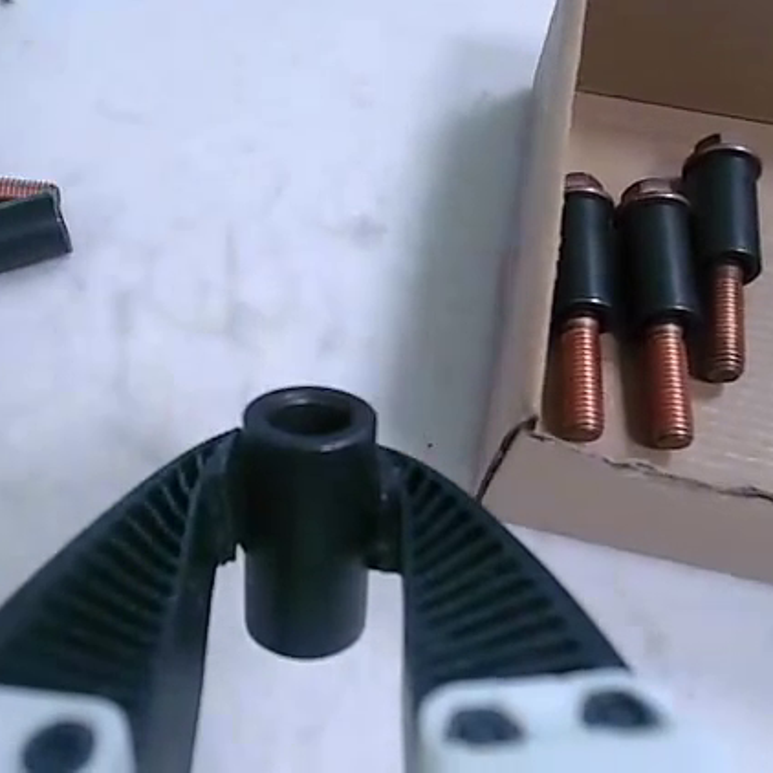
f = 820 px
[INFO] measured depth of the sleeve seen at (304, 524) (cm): 11.8
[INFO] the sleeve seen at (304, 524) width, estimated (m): 0.021
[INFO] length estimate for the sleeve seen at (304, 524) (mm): 42
